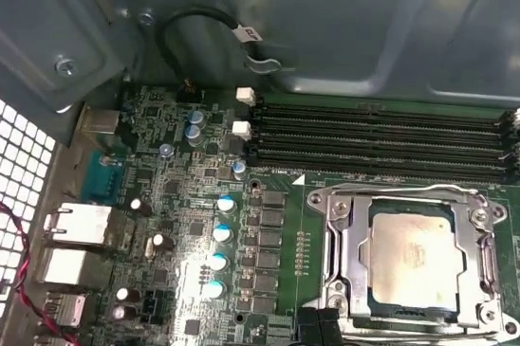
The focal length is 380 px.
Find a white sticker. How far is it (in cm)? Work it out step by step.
Location: (245, 33)
Endpoints: (234, 34), (258, 34)
Size in the image = 258 − 234 = 24 px
Real size ≈ 1.1 cm
Distance = focal length × real size / size in the image = 380 × 1.1 / 24 = 17.4 cm
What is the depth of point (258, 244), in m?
0.181
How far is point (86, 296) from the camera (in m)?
0.163
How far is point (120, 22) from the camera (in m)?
0.155
